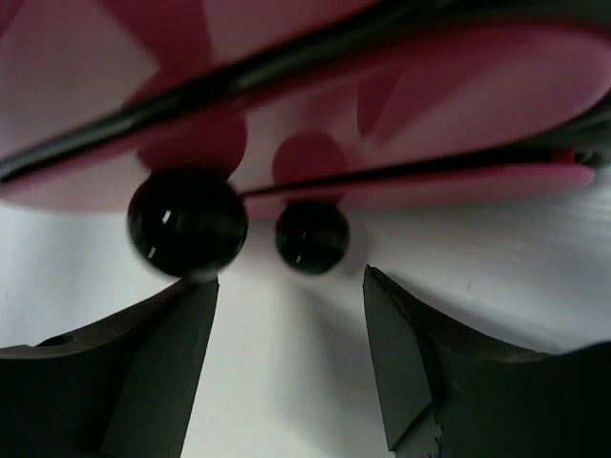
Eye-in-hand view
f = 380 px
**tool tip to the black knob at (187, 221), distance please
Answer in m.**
0.065

